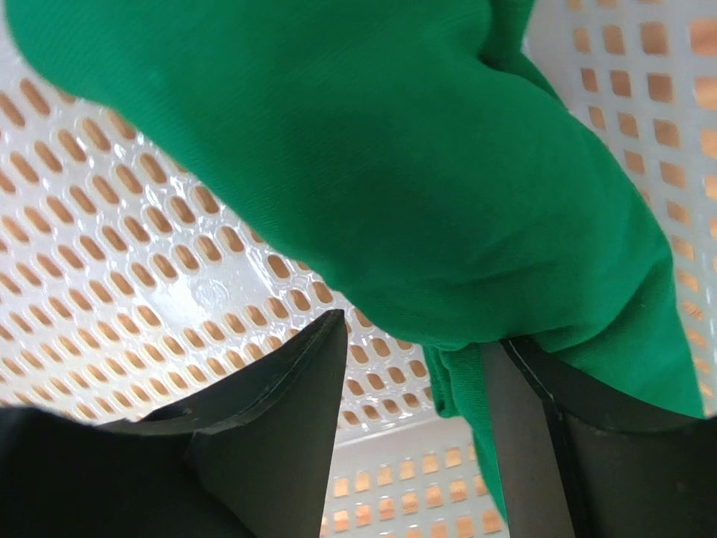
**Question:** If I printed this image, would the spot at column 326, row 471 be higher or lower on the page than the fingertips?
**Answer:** lower

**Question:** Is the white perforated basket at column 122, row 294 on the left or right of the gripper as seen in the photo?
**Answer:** left

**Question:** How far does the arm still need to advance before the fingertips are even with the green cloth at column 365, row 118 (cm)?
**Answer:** around 0.5 cm

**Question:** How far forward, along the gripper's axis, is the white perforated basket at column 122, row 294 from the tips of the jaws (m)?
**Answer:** around 0.029 m

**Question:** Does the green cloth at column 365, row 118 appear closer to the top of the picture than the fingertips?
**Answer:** yes

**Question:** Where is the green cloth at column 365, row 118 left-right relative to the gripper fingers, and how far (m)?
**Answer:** left: 0.010 m

